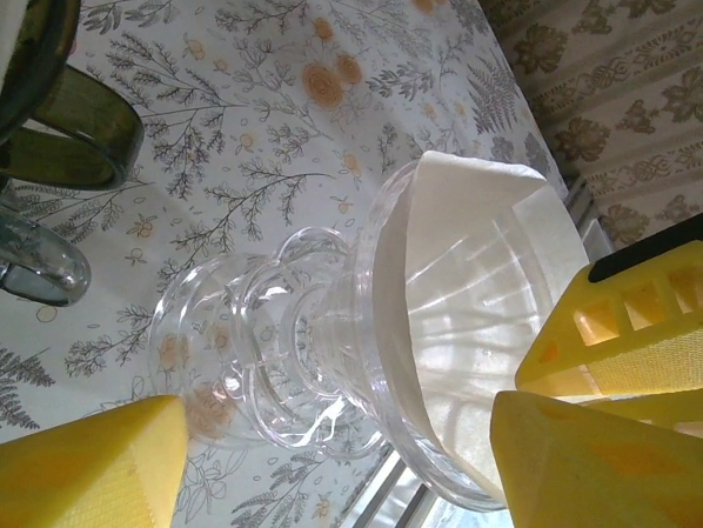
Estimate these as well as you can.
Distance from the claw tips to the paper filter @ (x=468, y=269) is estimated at 10.1 centimeters.
